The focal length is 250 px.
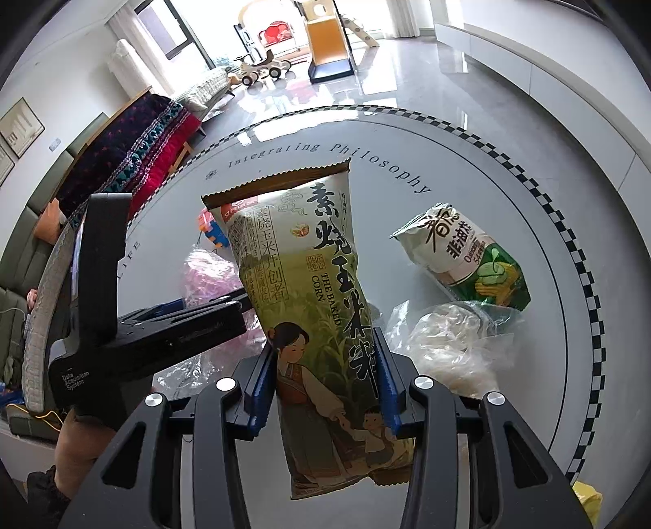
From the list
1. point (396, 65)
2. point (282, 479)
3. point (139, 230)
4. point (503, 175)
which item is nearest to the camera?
point (282, 479)

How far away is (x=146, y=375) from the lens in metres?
0.09

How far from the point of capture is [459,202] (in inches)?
8.10

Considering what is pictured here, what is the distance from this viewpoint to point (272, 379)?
3.63 inches

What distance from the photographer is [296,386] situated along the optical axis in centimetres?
8.9

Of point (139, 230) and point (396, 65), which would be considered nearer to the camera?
point (139, 230)

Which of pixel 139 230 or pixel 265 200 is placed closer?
pixel 265 200

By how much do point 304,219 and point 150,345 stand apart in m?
0.09

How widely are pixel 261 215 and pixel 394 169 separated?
8.06 inches

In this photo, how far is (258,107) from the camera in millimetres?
1617

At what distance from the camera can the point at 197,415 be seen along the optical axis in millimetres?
58

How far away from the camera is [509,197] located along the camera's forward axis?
0.19 meters

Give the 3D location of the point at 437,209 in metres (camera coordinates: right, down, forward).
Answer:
(0.082, -0.047, 0.167)

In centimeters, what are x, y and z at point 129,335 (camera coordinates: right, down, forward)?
(-9.2, 2.9, 8.8)

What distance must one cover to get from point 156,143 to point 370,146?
1.55 meters

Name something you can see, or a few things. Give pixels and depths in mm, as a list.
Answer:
- green-white snack bag (464, 256): 139 mm

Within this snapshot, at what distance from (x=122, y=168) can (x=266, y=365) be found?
1427mm

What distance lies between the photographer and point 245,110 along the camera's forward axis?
167.3cm
